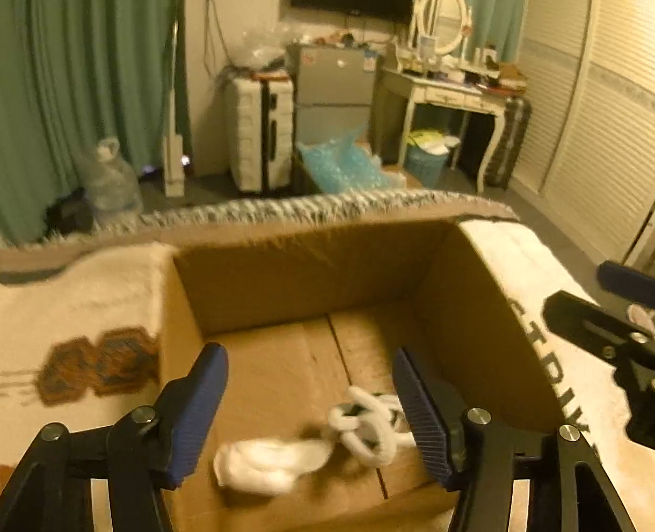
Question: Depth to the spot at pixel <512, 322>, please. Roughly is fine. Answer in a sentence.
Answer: In this image, the depth of the spot at pixel <512, 322> is roughly 20 cm.

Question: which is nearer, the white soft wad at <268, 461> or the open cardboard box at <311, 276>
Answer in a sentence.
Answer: Of the white soft wad at <268, 461> and the open cardboard box at <311, 276>, nearest the camera position is the white soft wad.

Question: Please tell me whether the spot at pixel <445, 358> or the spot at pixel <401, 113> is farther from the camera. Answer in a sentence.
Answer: Between the spot at pixel <445, 358> and the spot at pixel <401, 113>, the greater distance from the camera belongs to the spot at pixel <401, 113>.

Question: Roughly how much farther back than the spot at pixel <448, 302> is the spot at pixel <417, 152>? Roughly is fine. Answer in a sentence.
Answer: Along the optical axis, the spot at pixel <417, 152> is offset behind the spot at pixel <448, 302> by 149 cm.

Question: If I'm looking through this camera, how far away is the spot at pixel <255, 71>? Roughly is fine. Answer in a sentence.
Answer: From the lens, the spot at pixel <255, 71> is about 130 cm away.

